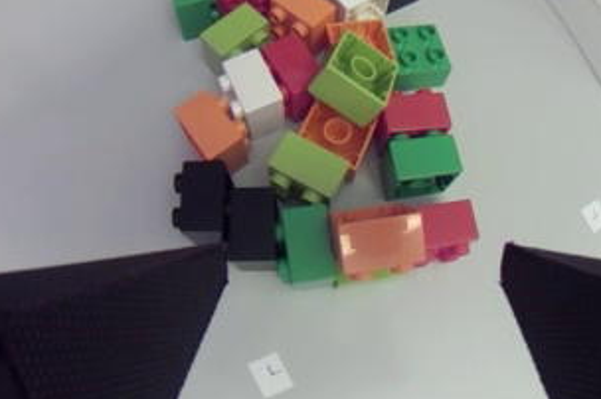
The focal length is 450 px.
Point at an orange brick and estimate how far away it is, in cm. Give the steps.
Location: (214, 131)
Edges: (192, 98), (242, 167)
Apparent size = sqrt((242 - 192)**2 + (167 - 98)**2) = 85 px
Physical size ~ 4.0 cm
Distance = focal length * physical size / apparent size = 450 * 4.0 / 85 = 21.2 cm
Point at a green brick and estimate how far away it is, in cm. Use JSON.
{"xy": [350, 85], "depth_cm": 19.1}
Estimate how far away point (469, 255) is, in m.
0.219
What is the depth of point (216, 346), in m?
0.183
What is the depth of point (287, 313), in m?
0.195
